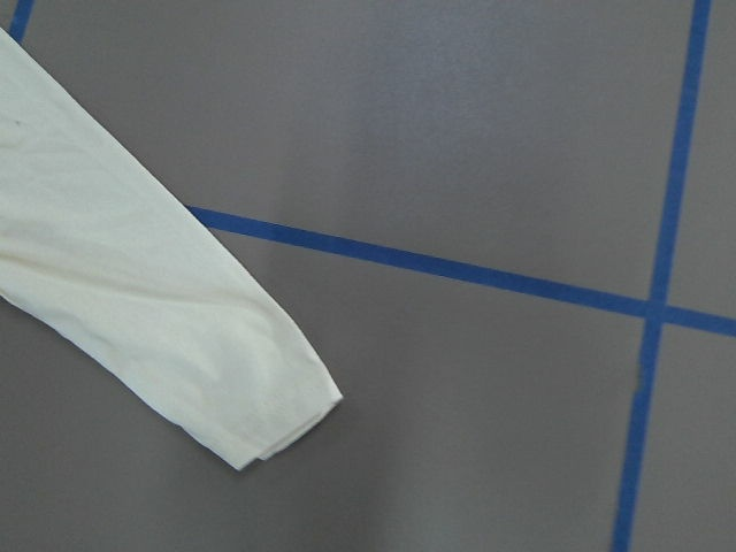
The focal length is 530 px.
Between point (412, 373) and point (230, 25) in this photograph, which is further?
point (230, 25)

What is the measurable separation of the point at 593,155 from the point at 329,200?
0.503ft

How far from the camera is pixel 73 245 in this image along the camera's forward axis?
30.4 centimetres

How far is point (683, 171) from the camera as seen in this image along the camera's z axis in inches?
11.89

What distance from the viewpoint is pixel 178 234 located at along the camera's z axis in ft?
0.993

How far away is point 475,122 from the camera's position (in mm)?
307

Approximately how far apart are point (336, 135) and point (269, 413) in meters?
0.161

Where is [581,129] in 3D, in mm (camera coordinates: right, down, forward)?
(122, -83, 305)

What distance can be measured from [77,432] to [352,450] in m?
0.153

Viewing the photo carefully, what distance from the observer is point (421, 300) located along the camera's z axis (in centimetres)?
29.8

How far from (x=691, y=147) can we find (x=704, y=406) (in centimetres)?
14.5

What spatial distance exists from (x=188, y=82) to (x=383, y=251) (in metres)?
0.153

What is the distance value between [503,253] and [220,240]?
0.161 m

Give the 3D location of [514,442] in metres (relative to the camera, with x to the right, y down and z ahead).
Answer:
(0.079, 0.091, 0.289)

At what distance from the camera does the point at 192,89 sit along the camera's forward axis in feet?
1.026

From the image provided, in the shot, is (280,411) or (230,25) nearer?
(280,411)

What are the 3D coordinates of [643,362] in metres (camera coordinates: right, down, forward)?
(0.151, 0.049, 0.292)

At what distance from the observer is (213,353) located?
0.296 meters

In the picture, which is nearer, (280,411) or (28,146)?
(280,411)

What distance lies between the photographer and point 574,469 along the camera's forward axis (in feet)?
0.942

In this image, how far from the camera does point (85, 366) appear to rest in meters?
0.299
